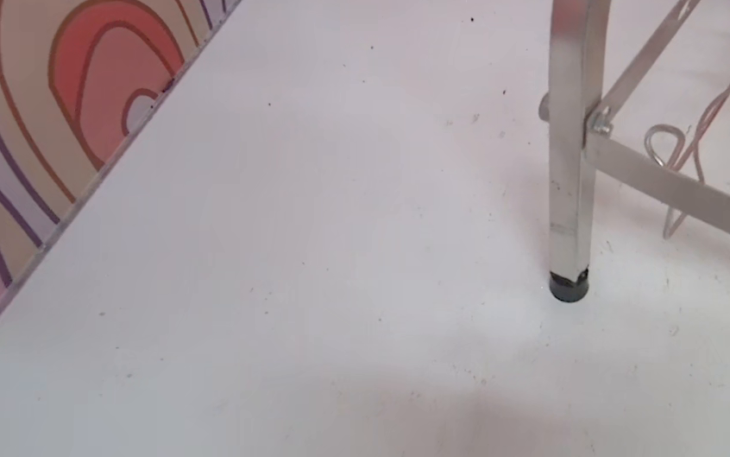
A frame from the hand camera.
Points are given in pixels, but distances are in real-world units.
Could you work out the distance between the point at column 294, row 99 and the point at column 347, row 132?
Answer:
roughly 4 cm
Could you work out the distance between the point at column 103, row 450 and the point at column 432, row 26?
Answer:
roughly 26 cm
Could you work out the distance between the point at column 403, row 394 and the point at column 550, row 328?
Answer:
roughly 6 cm
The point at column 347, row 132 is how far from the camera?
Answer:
roughly 31 cm
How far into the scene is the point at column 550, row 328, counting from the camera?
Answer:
roughly 22 cm
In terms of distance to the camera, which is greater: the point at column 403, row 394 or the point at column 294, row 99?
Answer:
the point at column 294, row 99
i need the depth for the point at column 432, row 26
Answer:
roughly 35 cm
